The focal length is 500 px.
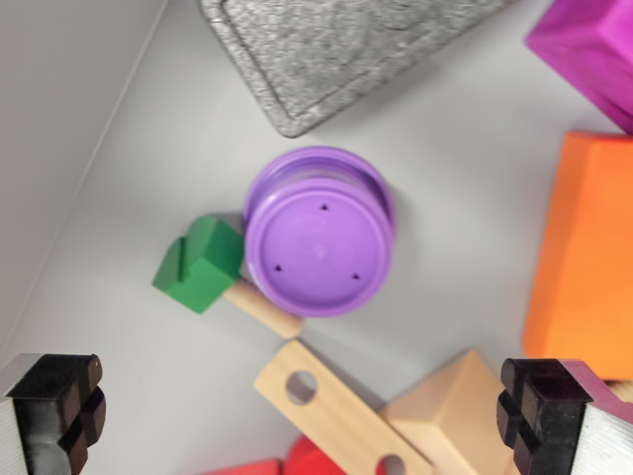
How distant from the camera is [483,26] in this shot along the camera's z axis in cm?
17.7

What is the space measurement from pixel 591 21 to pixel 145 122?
145 mm

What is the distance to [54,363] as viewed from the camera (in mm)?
104

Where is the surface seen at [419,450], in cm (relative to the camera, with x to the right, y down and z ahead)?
(4.1, 8.9, 21.2)

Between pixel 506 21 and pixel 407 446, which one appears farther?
pixel 407 446

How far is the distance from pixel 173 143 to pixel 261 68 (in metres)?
0.050

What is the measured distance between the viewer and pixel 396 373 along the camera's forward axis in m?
0.218

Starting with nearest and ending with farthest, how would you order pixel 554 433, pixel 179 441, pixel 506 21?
pixel 554 433 < pixel 506 21 < pixel 179 441

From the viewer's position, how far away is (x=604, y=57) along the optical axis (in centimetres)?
14.2

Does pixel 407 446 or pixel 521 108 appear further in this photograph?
pixel 407 446

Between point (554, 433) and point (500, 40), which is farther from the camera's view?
point (500, 40)

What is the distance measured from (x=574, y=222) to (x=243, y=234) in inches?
4.77

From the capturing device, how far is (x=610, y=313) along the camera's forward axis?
188 mm

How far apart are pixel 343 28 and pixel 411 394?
5.85 inches

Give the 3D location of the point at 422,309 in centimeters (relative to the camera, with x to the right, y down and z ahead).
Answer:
(4.1, 2.9, 20.9)

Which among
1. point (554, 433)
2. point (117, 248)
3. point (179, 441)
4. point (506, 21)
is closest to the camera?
point (554, 433)

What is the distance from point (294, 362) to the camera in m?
0.207

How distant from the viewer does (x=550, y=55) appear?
0.559 ft

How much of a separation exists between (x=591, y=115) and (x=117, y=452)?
242mm

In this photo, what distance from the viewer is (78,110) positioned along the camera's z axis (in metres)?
0.153

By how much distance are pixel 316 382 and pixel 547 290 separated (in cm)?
10.1

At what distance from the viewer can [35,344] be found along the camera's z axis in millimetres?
209

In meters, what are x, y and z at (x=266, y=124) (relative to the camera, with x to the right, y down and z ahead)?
(-0.021, -0.042, 0.184)
